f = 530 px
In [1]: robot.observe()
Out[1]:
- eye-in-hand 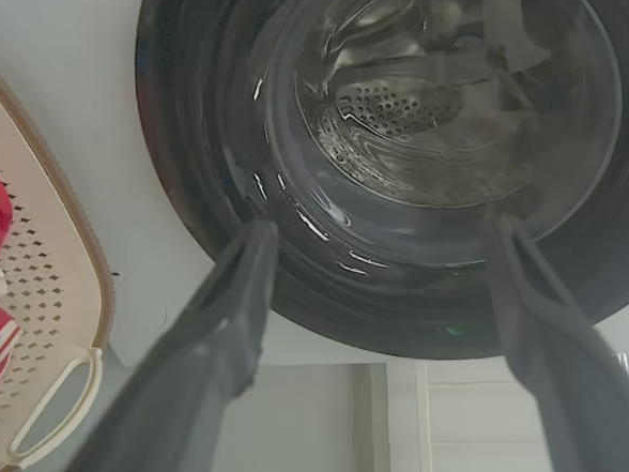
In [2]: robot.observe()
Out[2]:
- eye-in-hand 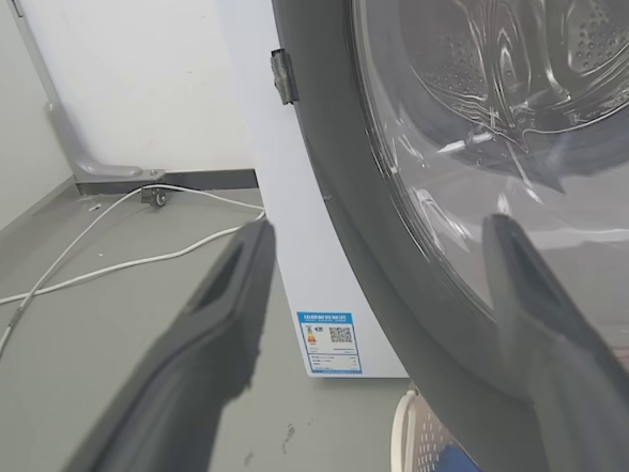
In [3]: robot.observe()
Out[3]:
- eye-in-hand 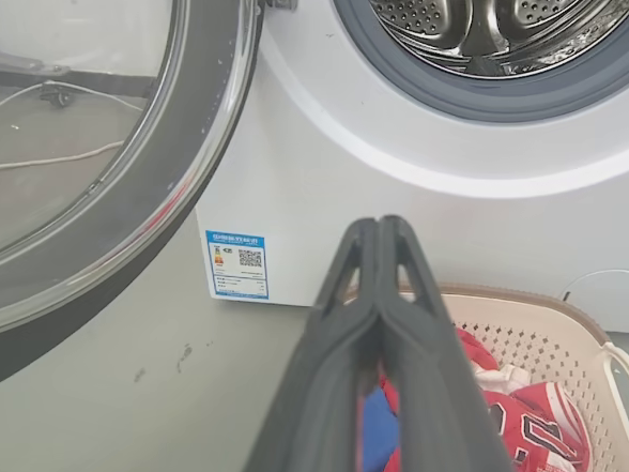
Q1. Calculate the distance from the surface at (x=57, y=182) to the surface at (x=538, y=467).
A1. approximately 43.7 cm

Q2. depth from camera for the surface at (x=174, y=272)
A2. approximately 79.9 cm

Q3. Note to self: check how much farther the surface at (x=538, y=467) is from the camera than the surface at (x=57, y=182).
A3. approximately 11.1 cm

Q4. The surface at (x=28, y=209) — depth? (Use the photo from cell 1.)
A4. approximately 52.6 cm

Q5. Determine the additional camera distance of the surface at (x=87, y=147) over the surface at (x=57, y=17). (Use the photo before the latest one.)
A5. approximately 17.4 cm

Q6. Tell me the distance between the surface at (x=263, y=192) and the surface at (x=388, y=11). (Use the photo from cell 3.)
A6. approximately 41.1 cm

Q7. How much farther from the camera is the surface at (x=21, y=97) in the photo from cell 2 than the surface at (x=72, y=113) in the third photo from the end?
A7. 65.9 cm

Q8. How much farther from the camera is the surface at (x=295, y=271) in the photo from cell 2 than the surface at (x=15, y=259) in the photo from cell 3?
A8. 29.3 cm

